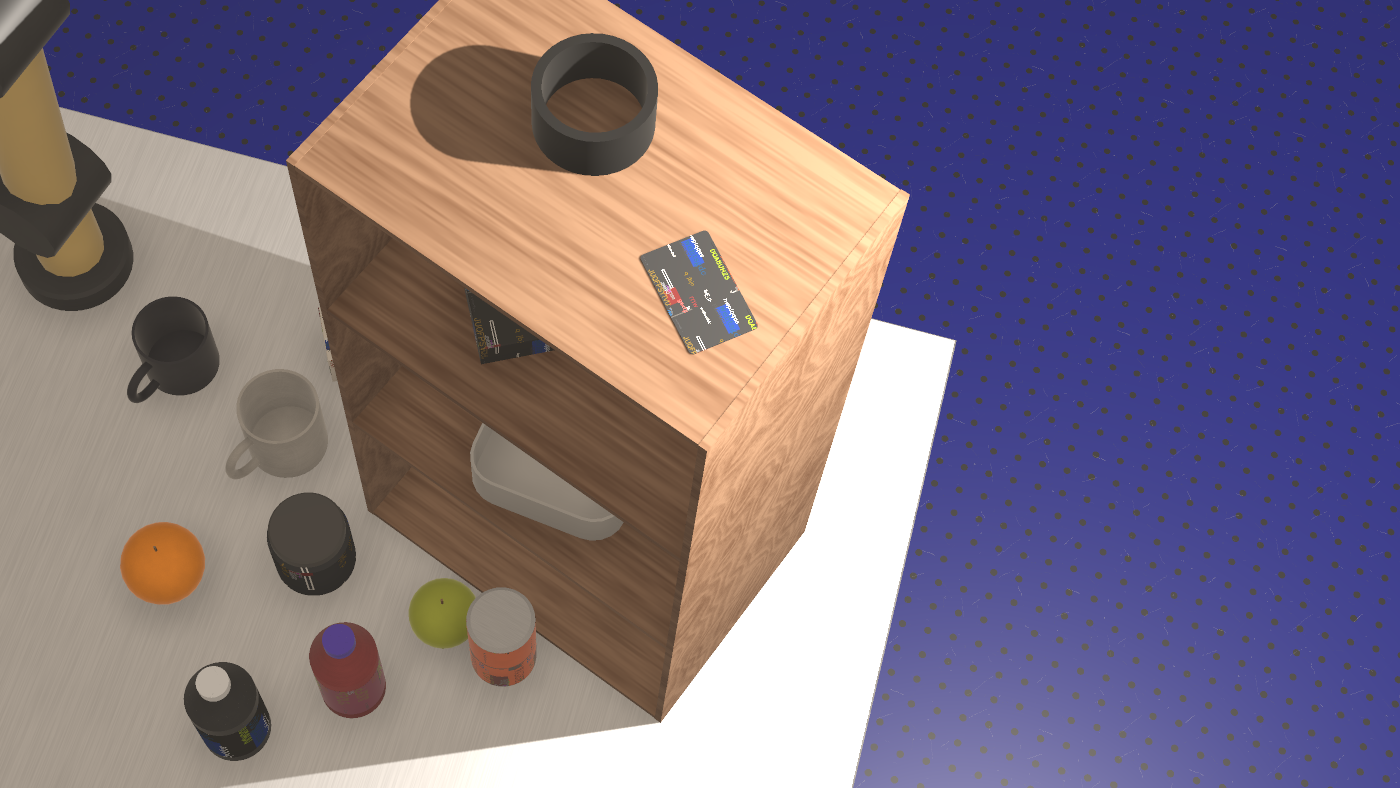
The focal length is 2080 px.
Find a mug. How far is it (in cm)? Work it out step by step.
Position in the image: (173, 349)
Edge pixels: (160, 298), (176, 394)
Apparent span = √((176 - 160)² + (394 - 298)²) = 97 px
Real span ≈ 10.1 cm
Distance = focal length · real span / apparent span = 2080 · 10.1 / 97 = 216.6 cm
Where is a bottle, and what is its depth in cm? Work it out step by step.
Position in the image: (348, 669)
Edge pixels: (316, 681), (379, 659)
Apparent span = √((379 - 316)² + (681 - 659)²) = 67 px
Real span ≈ 6.2 cm
Distance = focal length · real span / apparent span = 2080 · 6.2 / 67 = 192.5 cm
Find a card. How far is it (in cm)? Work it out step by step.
Position in the image: (699, 292)
Edge pixels: (667, 308), (731, 275)
Apparent span = √((731 - 667)² + (308 - 275)²) = 72 px
Real span ≈ 5.3 cm
Distance = focal length · real span / apparent span = 2080 · 5.3 / 72 = 153.1 cm
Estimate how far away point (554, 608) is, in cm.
211.9
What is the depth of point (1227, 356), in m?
3.095
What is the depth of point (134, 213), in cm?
228.0
